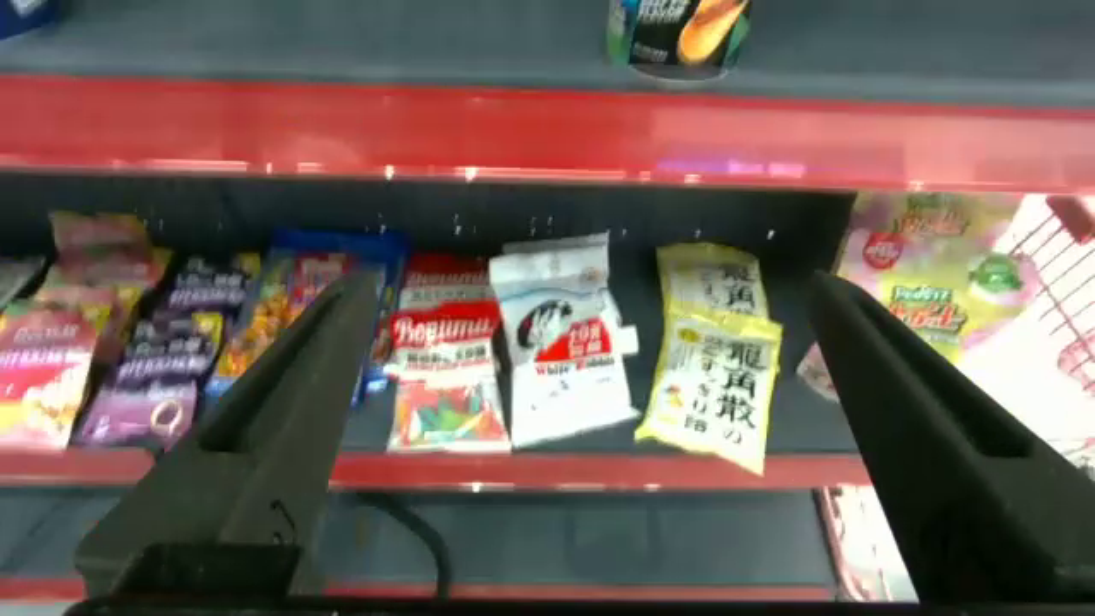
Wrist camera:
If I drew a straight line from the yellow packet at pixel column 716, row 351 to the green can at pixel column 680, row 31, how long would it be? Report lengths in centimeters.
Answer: My estimate is 46.1 centimeters.
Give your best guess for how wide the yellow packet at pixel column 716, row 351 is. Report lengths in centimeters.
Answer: Approximately 12.6 centimeters.
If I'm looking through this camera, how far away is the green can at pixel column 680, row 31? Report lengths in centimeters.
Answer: The depth is 24.1 centimeters.
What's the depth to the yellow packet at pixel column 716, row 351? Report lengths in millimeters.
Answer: That's 647 millimeters.
